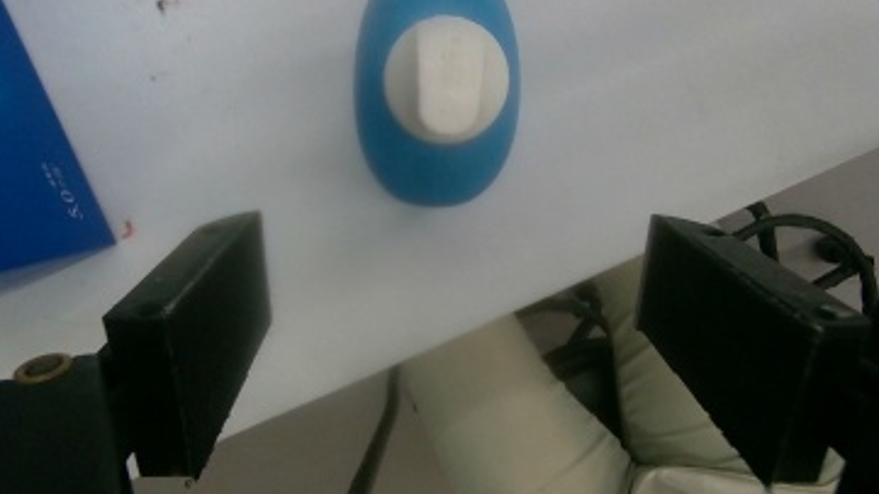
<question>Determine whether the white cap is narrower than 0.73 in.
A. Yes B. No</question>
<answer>B. No</answer>
